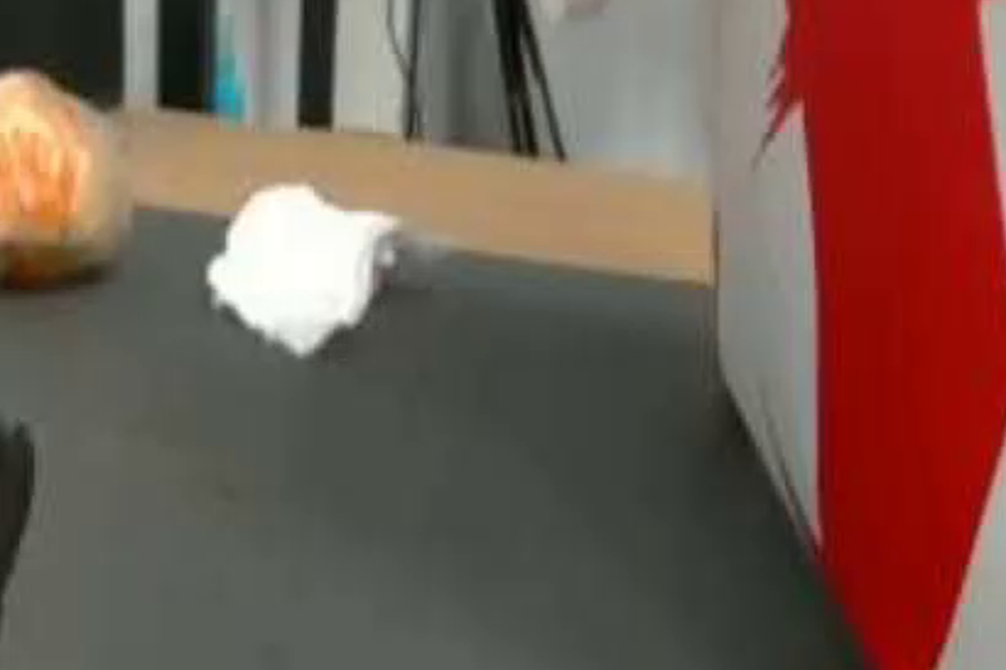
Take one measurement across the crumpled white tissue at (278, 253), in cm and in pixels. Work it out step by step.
Physical span ≈ 6.9 cm
Edges: (226, 227), (373, 301)
Span in pixels = √((373 − 226)² + (301 − 227)²) = 165 px
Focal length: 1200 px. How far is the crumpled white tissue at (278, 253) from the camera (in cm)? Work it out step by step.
Depth = focal length × physical span / span in pixels = 1200 × 6.9 / 165 = 50.2 cm
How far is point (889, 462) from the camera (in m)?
0.24
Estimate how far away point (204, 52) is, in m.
1.01
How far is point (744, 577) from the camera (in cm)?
33.2
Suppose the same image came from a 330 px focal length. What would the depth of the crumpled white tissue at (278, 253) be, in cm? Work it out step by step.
Depth = focal length × physical span / span in pixels = 330 × 6.9 / 165 = 13.8 cm
